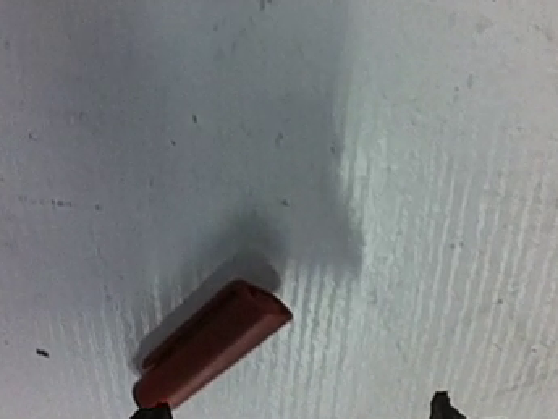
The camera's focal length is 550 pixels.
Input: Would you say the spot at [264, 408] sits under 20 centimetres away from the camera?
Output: Yes
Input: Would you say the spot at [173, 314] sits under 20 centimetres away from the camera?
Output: Yes
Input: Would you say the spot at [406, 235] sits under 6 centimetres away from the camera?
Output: No
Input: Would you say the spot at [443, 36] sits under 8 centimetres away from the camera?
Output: No
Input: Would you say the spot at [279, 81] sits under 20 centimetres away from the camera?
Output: Yes
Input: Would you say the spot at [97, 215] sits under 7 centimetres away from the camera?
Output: No
